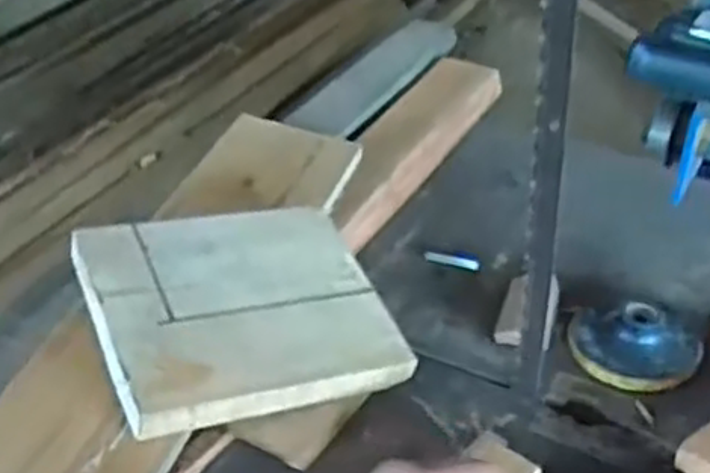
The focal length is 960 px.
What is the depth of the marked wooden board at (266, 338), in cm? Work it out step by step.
Edges: (95, 336), (369, 279)
Physical size ~ 17.6 cm
Size in pixels = sqrt((369 - 95)**2 + (336 - 279)**2) = 280 px
Depth = focal length * physical size / size in pixels = 960 * 17.6 / 280 = 60.3 cm
